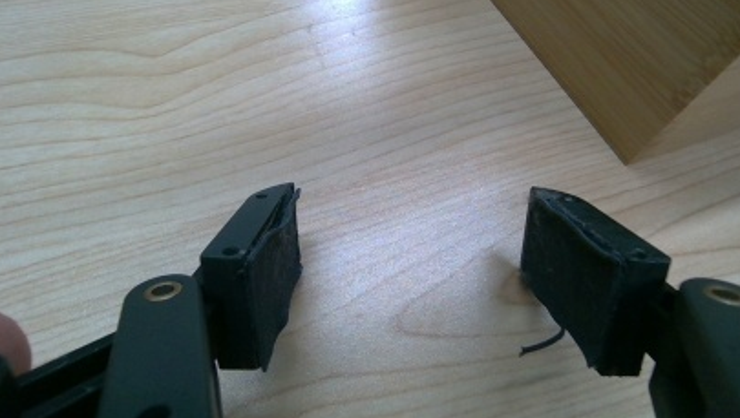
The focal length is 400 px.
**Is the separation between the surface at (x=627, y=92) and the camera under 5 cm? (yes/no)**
no

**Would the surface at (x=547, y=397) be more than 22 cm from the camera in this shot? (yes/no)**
no

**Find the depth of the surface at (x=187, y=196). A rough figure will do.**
About 11 cm.

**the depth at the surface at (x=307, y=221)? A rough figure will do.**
Somewhere near 11 cm.

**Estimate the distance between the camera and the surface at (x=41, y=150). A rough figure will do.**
Close to 12 cm.

